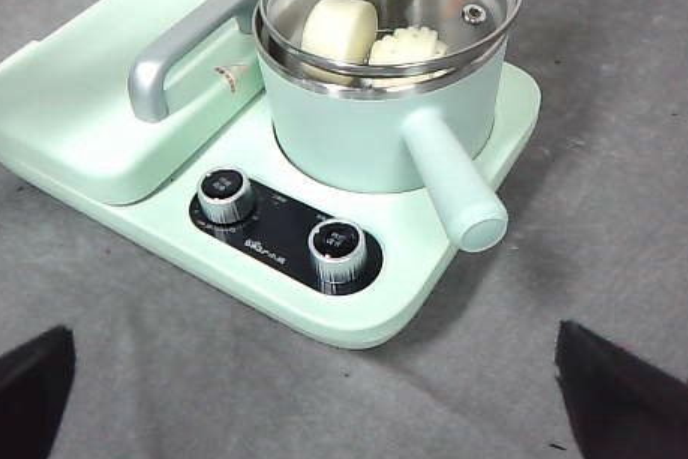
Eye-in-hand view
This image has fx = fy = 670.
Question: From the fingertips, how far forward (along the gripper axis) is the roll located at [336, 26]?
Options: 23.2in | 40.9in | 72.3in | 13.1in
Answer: 13.1in

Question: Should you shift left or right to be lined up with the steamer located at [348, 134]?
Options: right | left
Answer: right

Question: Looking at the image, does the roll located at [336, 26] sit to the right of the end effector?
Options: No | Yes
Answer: Yes

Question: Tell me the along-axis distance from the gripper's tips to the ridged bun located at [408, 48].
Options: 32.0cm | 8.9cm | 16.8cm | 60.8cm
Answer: 32.0cm

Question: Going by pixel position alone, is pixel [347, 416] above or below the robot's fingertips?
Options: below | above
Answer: below

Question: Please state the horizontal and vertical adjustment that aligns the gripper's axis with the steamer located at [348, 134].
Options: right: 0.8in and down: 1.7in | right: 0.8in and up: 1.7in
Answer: right: 0.8in and down: 1.7in

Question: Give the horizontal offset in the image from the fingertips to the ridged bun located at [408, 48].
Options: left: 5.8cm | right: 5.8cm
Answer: right: 5.8cm

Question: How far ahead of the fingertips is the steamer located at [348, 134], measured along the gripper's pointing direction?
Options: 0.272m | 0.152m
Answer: 0.272m

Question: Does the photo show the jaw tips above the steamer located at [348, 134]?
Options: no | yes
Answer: no

